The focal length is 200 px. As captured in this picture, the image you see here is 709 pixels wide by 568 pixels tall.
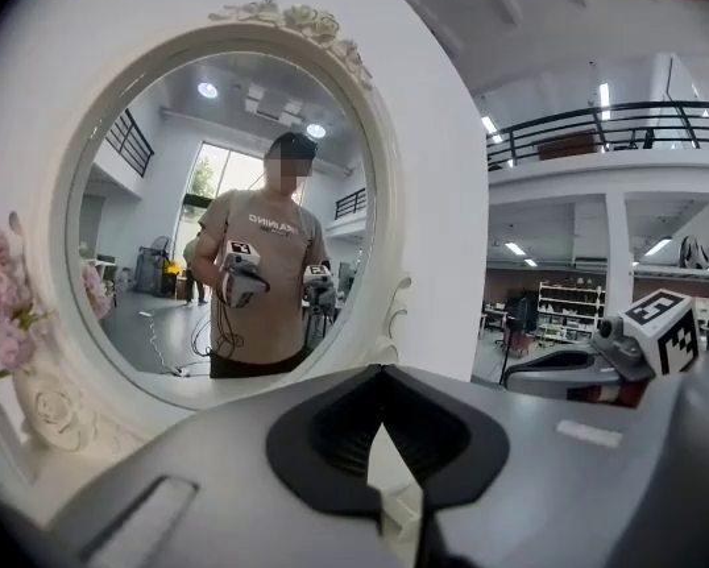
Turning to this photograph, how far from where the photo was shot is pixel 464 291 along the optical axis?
1.917 feet

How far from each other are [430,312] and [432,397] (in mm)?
406

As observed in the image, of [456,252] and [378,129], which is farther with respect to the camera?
[456,252]

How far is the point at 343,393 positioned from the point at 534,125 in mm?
3896

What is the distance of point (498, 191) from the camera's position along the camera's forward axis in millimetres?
2142

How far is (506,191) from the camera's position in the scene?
205.1 cm

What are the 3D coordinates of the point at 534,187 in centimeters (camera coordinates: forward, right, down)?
(173.1, 222.7, -120.0)

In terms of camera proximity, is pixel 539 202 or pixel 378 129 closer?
pixel 378 129

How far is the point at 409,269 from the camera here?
1.242 feet

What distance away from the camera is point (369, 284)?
1.069 feet

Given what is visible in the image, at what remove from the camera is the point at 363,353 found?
0.315 m

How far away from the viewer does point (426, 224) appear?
0.406m

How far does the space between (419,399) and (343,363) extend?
23.5cm

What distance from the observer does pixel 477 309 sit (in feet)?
2.294

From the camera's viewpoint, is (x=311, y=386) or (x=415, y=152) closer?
(x=311, y=386)

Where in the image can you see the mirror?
(219, 228)

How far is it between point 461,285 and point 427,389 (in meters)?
0.572

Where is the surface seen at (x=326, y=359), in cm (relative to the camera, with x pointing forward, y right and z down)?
(29.9, -4.5, 11.6)
